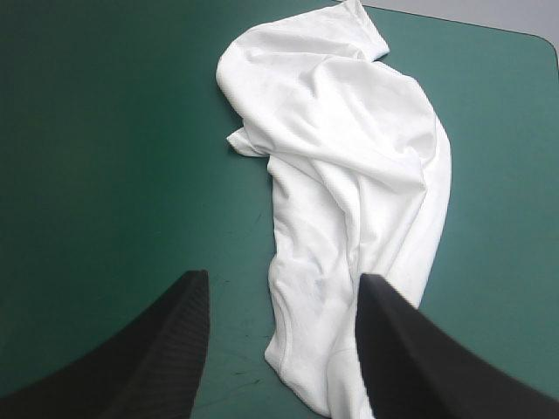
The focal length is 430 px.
1. What's the camera depth reading for the spot at pixel (97,103)? Measure in centimetres. Answer in a sentence.
The spot at pixel (97,103) sits 55.9 centimetres from the camera.
2. Find the depth of the spot at pixel (142,190). Measure in centimetres. Answer in a sentence.
From the lens, the spot at pixel (142,190) is about 50.2 centimetres away.
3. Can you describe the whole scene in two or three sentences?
A crumpled piece of white fabric, possibly a garment, lies loosely folded on a dark green surface. Two dark gripper fingers reach in from the bottom of the view. A pale strip is visible beyond the surface's edge at the top right.
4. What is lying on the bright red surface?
The surface is green, not red; white fabric lies on it.
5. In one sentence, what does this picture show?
The picture shows rumpled white fabric on a green surface, with two dark gripper fingers in the foreground.
6. how far apart the spot at pixel (97,103) and the T-shirt at (349,157)
Measure in centimetres. Answer in a sentence.
The real-world distance between the spot at pixel (97,103) and the T-shirt at (349,157) is approximately 33.0 centimetres.
